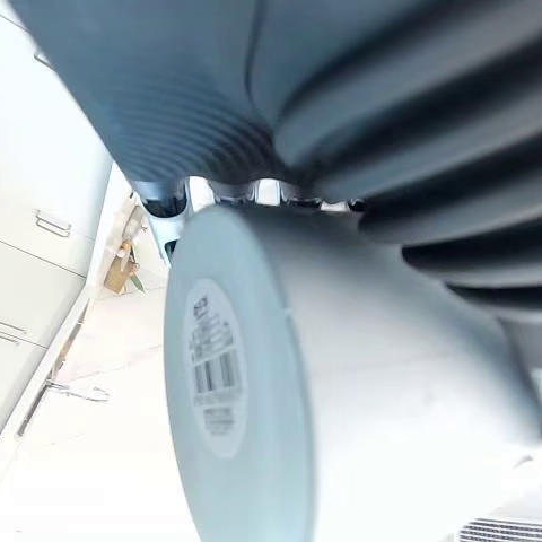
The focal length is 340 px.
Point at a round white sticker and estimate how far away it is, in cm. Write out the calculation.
Location: (215, 366)
Edges: (202, 279), (228, 456)
Size in the image = sqrt((228 - 202)**2 + (456 - 279)**2) = 179 px
Actual size ~ 4.2 cm
Depth = focal length * actual size / size in the image = 340 * 4.2 / 179 = 8.0 cm
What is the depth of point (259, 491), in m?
0.066
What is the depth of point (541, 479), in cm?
7.3
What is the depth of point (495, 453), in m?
0.067
